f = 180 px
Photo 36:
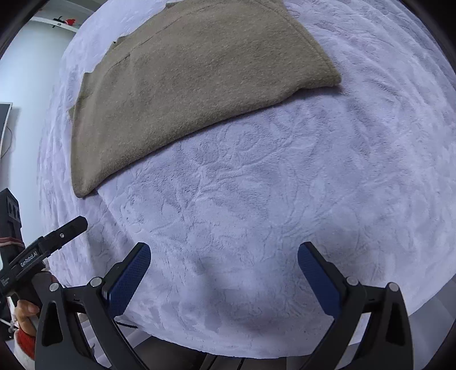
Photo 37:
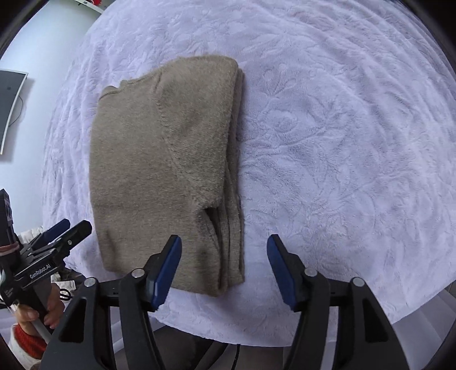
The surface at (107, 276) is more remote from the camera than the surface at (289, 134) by 10.1 centimeters.
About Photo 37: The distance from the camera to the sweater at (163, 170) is 16.8 centimeters.
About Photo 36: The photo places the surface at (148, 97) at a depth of 17.3 centimeters.
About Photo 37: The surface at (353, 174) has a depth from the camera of 13.8 centimeters.
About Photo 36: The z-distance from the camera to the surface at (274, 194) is 14.3 centimeters.
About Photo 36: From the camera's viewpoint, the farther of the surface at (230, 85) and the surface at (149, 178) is the surface at (149, 178).
